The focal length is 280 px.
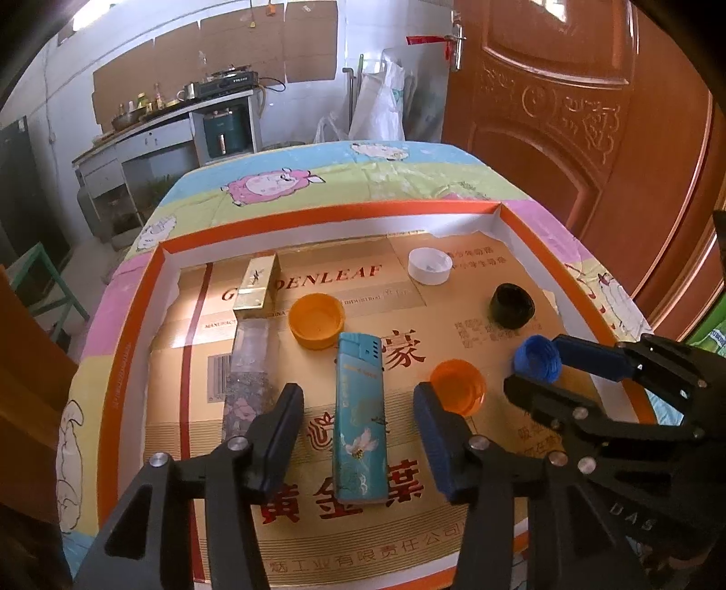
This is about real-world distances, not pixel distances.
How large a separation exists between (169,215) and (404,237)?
29.1 centimetres

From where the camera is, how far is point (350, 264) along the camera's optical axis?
200 millimetres

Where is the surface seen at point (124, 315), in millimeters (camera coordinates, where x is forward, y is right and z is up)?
(166, -191, 1)

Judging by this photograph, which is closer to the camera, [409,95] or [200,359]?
[200,359]

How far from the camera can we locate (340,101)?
4.828 ft

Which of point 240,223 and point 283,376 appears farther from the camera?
point 240,223

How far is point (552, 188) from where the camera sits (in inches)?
19.39

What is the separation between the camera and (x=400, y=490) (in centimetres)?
10.8

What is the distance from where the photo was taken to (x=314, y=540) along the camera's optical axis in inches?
3.61

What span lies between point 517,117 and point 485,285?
67.1 centimetres

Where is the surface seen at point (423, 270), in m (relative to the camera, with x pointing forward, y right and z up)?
(0.178, 0.041, 0.031)

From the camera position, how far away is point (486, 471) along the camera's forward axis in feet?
0.21

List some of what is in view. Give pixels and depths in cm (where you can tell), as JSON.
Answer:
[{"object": "gold box", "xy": [257, 286], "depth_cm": 15.6}, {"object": "teal lighter", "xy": [361, 418], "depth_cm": 11.6}, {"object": "orange-rimmed tray", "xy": [136, 327], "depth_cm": 13.5}, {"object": "clear floral box", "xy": [250, 377]}, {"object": "carved wooden door", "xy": [567, 136], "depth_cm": 38.6}, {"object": "blue cap", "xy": [538, 359], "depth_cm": 14.1}]

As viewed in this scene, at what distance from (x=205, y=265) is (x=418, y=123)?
5.006 ft

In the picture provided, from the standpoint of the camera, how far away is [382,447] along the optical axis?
110mm

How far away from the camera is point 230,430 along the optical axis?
102mm

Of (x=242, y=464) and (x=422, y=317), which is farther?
(x=422, y=317)

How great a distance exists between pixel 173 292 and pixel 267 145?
183.3cm
